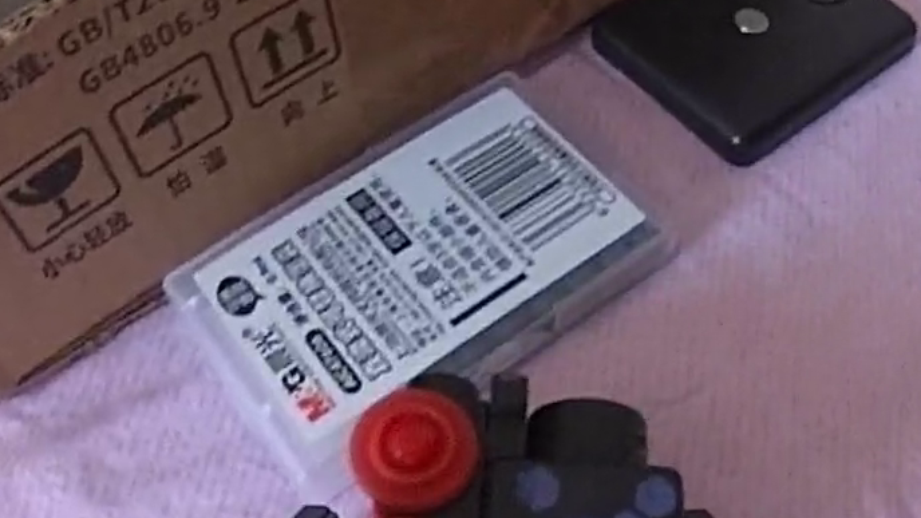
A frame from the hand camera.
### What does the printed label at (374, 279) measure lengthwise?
7.5 cm

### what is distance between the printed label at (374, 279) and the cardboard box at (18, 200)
6.7 cm

